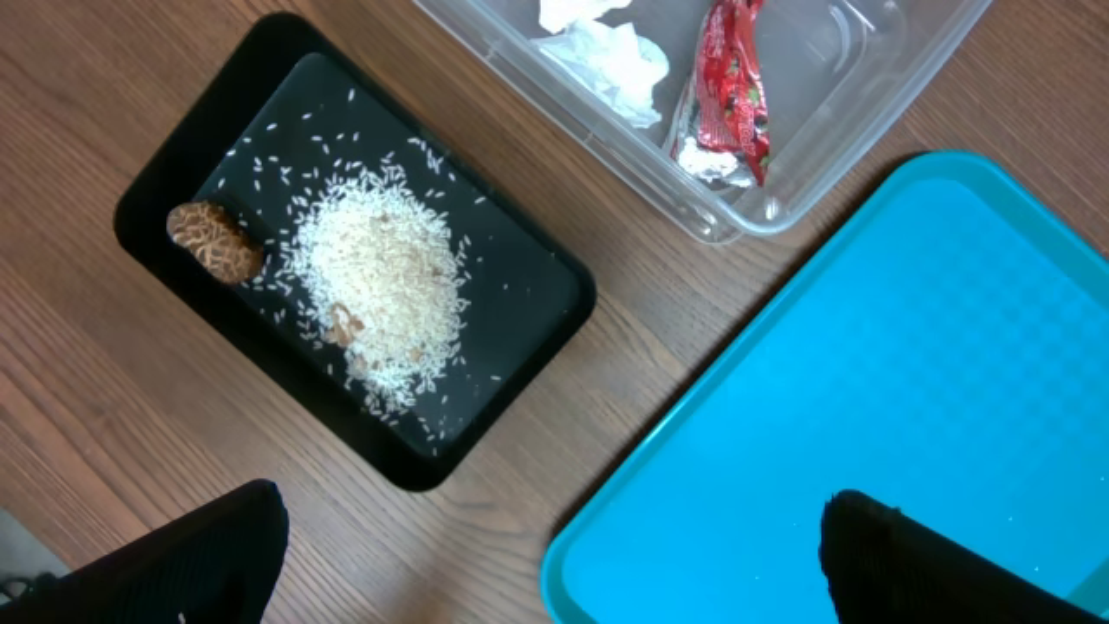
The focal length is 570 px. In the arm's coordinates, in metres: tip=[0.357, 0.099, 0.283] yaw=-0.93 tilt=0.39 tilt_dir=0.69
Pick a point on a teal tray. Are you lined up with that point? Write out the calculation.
Teal tray: at (907, 387)
Spot straight below the gripper: (564, 338)
Error right in the picture ~ 0.232 m
Error up in the picture ~ -0.031 m
Picture right, in the arm's axes = (cos(yaw), sin(yaw)) = (cos(-0.93), sin(-0.93)) = (0.598, -0.802)
Picture up, in the arm's axes = (-sin(yaw), cos(yaw)) = (0.802, 0.598)
Move = error right * picture right + error up * picture up = 0.232 * (0.598, -0.802) + (-0.031) * (0.802, 0.598) = (0.114, -0.205) m
New position = tip + move = (0.357, 0.099) + (0.114, -0.205) = (0.471, -0.106) m
Distance to move = sqrt(0.114**2 + (-0.205)**2) = 0.235 m
Lined up (within 0.02 m)? 0.235 >= 0.02, so no
